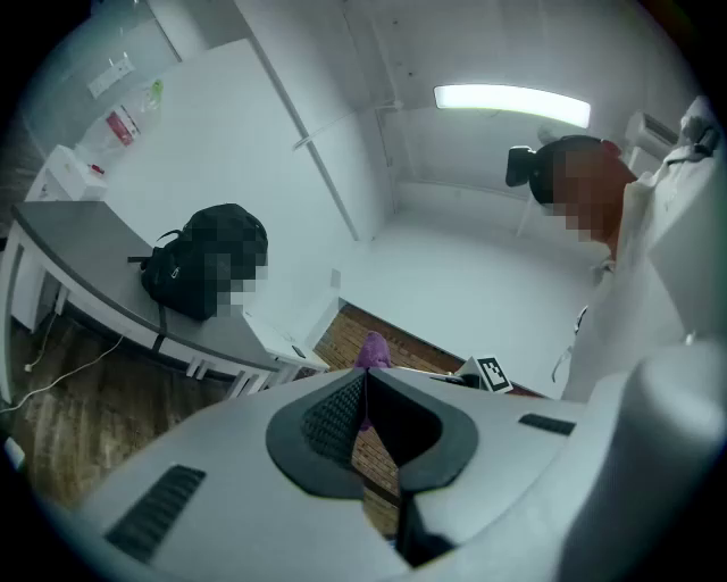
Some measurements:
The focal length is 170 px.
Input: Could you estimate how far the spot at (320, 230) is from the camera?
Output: Depth: 1.662 metres.
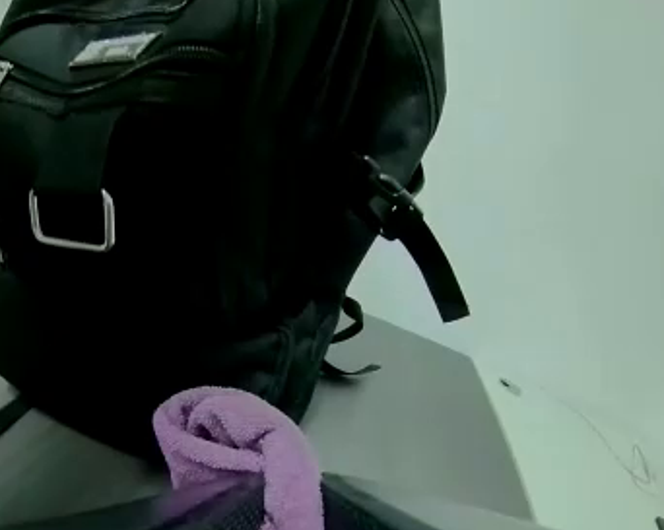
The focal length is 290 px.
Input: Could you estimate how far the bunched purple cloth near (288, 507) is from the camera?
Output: Depth: 0.075 metres.
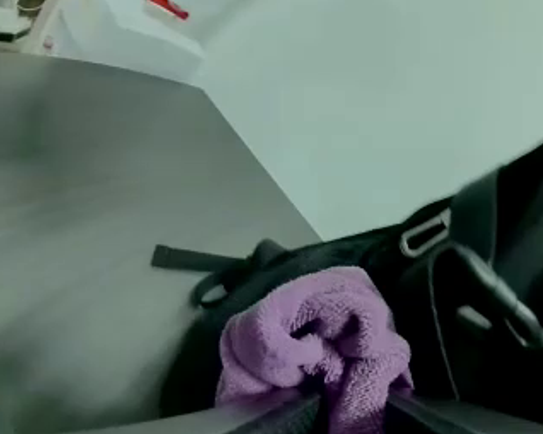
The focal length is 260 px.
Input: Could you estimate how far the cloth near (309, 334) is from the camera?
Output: Depth: 0.089 metres.
